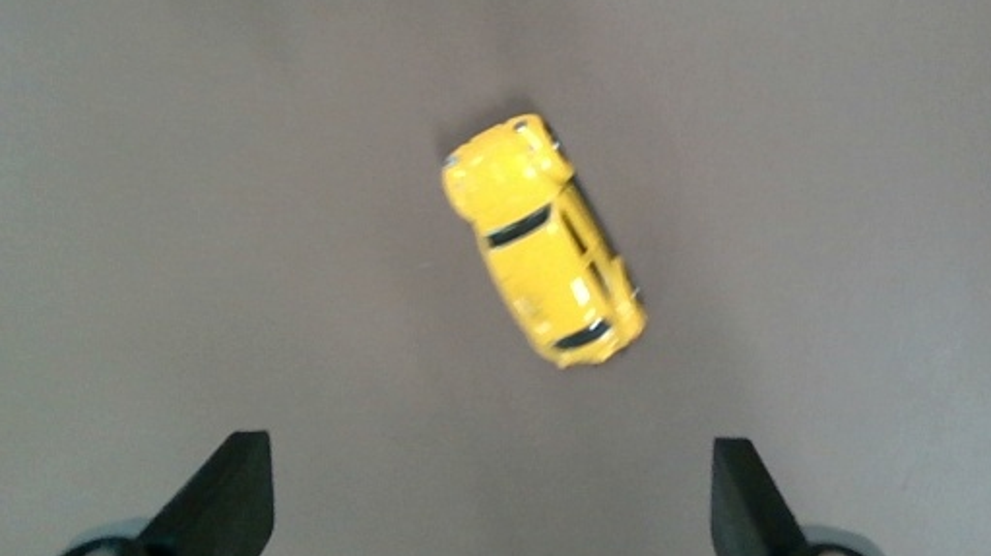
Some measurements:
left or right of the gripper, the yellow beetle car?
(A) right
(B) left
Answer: (A)
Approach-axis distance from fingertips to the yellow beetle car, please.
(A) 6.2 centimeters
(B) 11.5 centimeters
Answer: (B)
